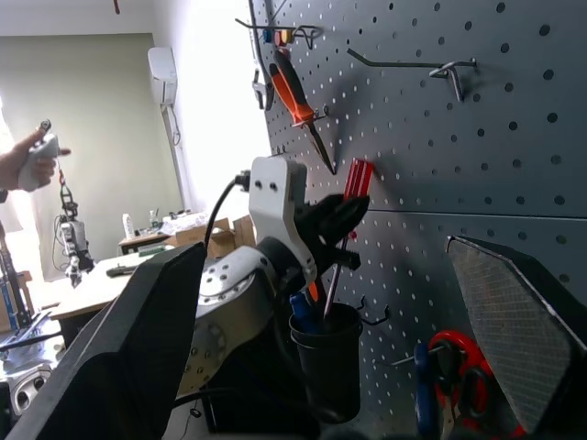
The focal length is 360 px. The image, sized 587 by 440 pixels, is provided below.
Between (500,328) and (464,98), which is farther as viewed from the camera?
(464,98)

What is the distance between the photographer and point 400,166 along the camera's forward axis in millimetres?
332

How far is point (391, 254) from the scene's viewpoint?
14.66 inches

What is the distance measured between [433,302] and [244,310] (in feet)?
0.585

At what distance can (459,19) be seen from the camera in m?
0.242

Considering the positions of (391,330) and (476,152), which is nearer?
(476,152)

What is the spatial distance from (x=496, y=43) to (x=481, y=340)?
8.32 inches

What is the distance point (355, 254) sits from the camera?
1.139 ft

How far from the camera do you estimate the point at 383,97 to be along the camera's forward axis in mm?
333

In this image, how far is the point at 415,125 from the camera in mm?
302

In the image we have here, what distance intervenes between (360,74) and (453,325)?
250mm

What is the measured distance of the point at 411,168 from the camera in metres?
0.318

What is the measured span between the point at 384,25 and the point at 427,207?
16.2cm

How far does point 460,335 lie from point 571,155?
161 mm

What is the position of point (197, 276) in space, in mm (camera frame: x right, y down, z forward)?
(-24, 15, 97)

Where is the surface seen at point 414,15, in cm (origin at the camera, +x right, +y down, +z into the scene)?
(9.7, -15.9, 27.7)

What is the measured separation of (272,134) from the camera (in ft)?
2.051

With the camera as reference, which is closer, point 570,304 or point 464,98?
point 570,304

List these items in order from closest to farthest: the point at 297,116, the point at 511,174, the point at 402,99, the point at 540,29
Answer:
the point at 540,29 → the point at 511,174 → the point at 402,99 → the point at 297,116

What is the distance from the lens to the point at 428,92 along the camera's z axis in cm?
28.1

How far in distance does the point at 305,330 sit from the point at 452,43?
0.979 feet

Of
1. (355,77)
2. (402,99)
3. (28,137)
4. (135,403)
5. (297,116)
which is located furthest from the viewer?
(28,137)

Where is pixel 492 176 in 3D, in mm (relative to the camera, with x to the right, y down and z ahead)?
(138, -30, 245)
